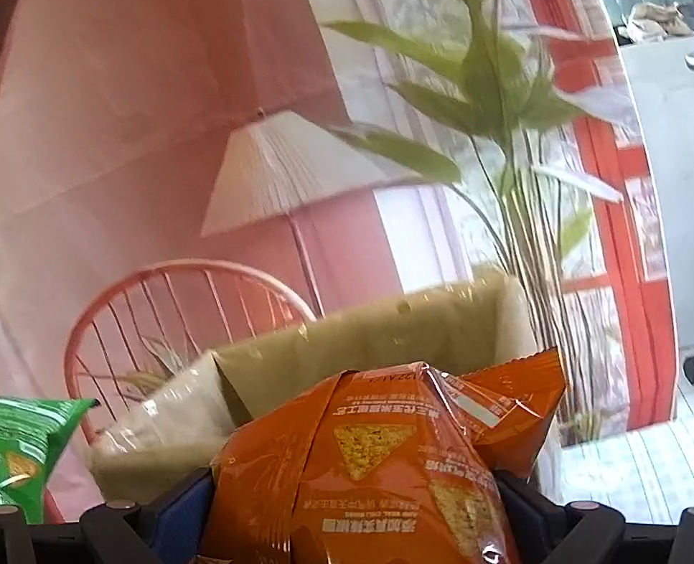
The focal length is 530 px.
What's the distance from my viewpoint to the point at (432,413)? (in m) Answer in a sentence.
The point at (432,413) sits 0.113 m from the camera.

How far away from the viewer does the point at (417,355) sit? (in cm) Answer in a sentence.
The point at (417,355) is at a depth of 43.3 cm.

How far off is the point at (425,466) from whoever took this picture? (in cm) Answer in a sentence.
From the viewpoint of this photo, the point at (425,466) is 10.0 cm away.

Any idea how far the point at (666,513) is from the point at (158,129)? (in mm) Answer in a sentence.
The direct distance between the point at (666,513) and the point at (158,129) works out to 695 mm.

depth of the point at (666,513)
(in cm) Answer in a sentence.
The range from the camera to the point at (666,513) is 36.6 cm.

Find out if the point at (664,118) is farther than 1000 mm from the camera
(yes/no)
Yes

